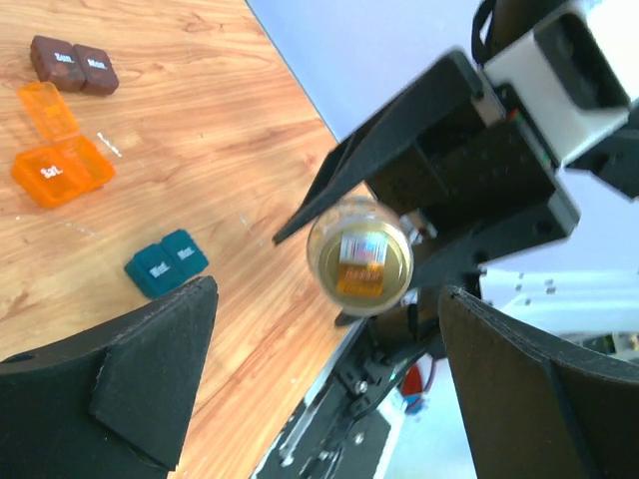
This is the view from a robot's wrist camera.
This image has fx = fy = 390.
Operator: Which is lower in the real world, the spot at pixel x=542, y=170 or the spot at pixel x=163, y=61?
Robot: the spot at pixel x=163, y=61
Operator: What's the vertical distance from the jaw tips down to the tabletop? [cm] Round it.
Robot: 20cm
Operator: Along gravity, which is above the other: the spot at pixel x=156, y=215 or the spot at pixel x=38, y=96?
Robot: the spot at pixel x=38, y=96
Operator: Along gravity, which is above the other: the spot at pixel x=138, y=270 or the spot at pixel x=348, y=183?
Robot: the spot at pixel x=348, y=183
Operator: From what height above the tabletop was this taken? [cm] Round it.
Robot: 30cm
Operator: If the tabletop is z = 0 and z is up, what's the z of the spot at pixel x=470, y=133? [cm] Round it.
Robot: 26cm
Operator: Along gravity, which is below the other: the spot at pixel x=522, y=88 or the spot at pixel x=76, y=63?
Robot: the spot at pixel x=76, y=63
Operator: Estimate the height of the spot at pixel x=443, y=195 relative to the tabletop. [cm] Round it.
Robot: 23cm
